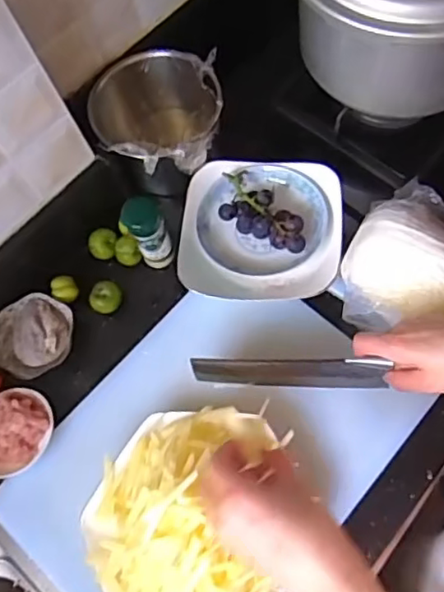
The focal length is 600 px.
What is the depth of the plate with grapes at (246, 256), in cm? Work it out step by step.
Edges: (180, 233), (342, 232)
Actual size ≈ 19.3 cm
Apparent size = sqrt((342 - 180)^2 + (233 - 232)^2) = 162 px
Distance = focal length * actual size / apparent size = 600 * 19.3 / 162 = 71.5 cm
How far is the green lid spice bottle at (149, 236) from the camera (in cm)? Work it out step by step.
Edges: (134, 196), (159, 269)
Actual size ≈ 8.9 cm
Apparent size = sqrt((159 - 134)^2 + (269 - 196)^2) = 77 px
Distance = focal length * actual size / apparent size = 600 * 8.9 / 77 = 69.4 cm
